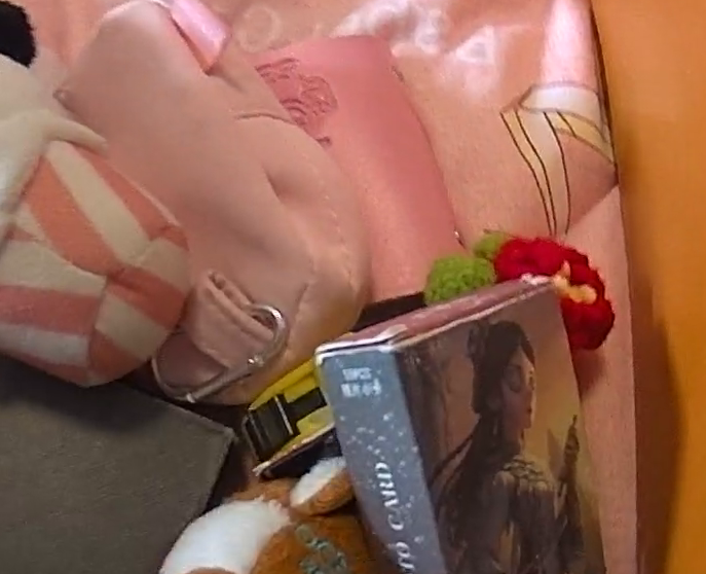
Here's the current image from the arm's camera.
Q: closer one? the point at (480, 58) / the point at (75, 130)
A. the point at (480, 58)
B. the point at (75, 130)
A: B. the point at (75, 130)
Q: what depth is the point at (124, 450) at
A. 0.335 meters
B. 0.112 meters
C. 0.194 meters
A: C. 0.194 meters
Q: Estimate the distance between the camera and the point at (205, 288).
A. 0.421 meters
B. 0.200 meters
C. 0.290 meters
A: B. 0.200 meters
